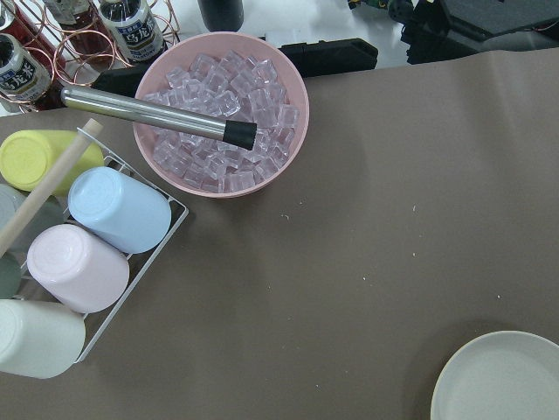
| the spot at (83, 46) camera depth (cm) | 63.5 |
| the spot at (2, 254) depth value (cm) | 35.2 |
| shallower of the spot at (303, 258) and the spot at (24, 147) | spot at (24, 147) |
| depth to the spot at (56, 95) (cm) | 58.7 |
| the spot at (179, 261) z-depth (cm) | 51.6 |
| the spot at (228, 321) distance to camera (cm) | 50.0 |
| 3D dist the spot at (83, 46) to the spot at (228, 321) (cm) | 48.3 |
